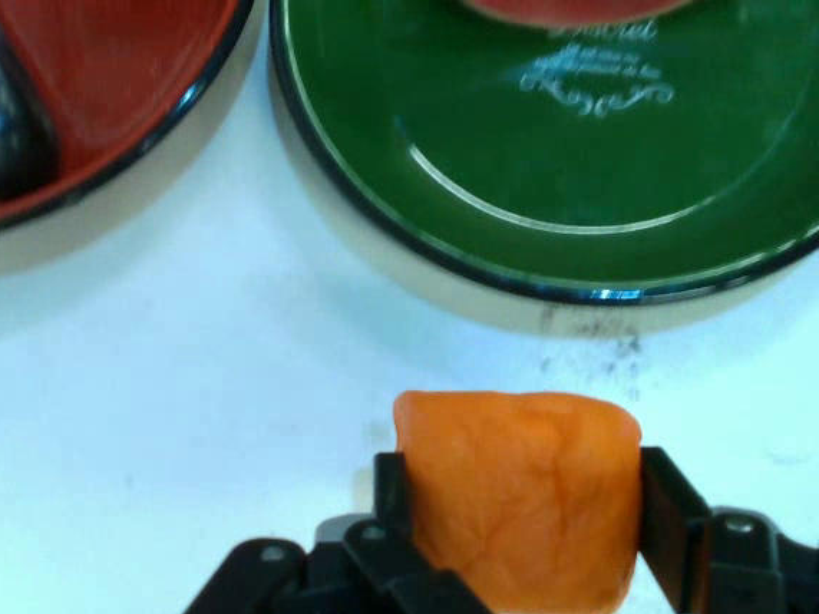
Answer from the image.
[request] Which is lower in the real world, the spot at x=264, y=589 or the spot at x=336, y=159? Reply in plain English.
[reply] Of the spot at x=264, y=589 and the spot at x=336, y=159, the spot at x=336, y=159 is lower.
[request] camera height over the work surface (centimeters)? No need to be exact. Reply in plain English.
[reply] The lens's height over the work surface is 30 centimeters.
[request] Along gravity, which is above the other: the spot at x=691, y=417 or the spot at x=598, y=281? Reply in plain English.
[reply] Of the spot at x=691, y=417 and the spot at x=598, y=281, the spot at x=598, y=281 is higher.
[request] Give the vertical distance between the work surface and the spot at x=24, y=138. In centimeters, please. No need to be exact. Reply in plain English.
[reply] The spot at x=24, y=138 is 3 centimeters above the work surface.
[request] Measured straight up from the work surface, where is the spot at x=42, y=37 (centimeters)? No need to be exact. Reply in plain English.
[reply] Relative to the work surface, the height of the spot at x=42, y=37 is 0 centimeters.
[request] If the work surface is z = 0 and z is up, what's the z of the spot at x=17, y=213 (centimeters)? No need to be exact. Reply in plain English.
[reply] The spot at x=17, y=213 is 4 centimeters above the work surface.
